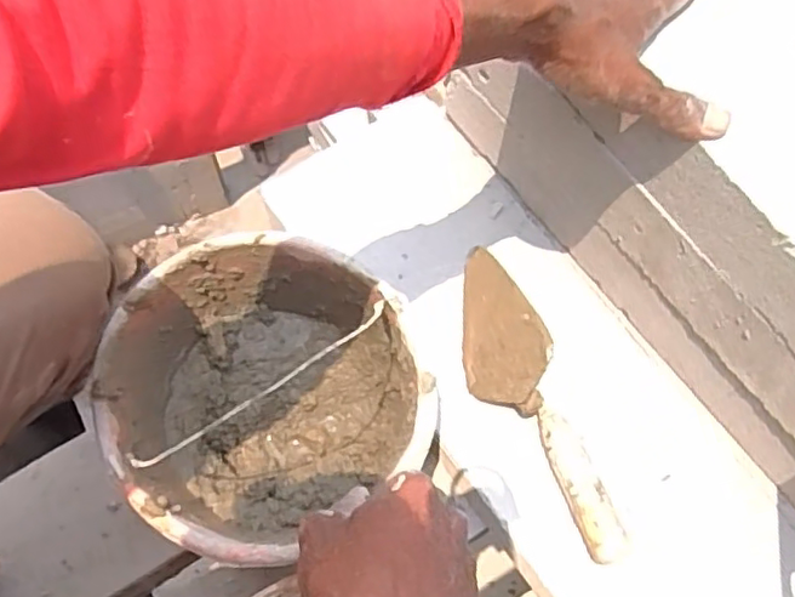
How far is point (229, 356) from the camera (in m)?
0.523
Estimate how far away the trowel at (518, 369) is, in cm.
59.7
